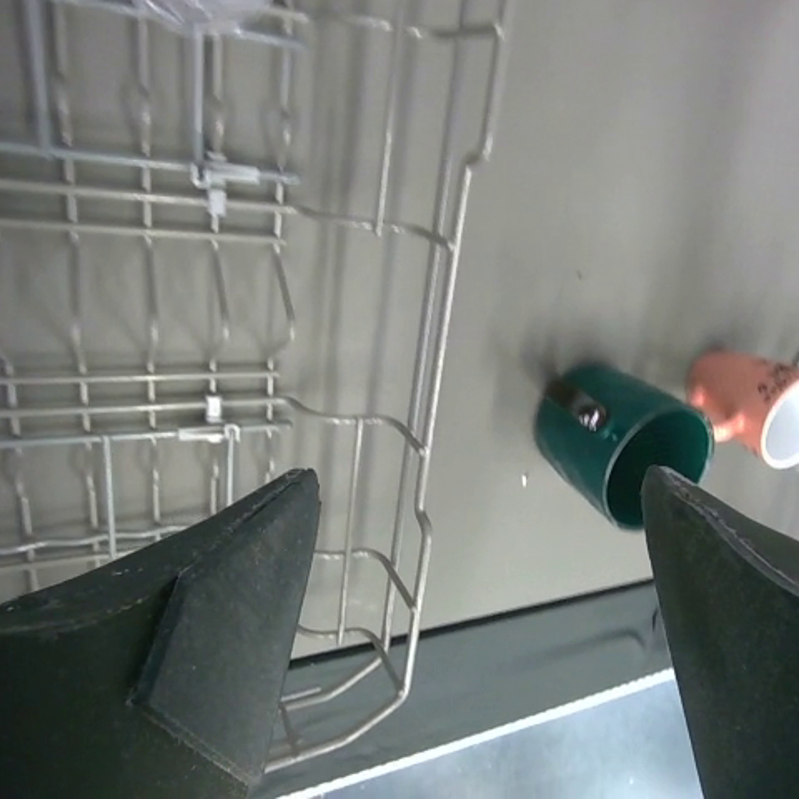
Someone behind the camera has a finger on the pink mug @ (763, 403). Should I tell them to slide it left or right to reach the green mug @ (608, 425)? Left
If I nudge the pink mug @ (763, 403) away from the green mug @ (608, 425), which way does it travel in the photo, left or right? Right
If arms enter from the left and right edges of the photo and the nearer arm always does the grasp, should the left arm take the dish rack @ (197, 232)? Yes
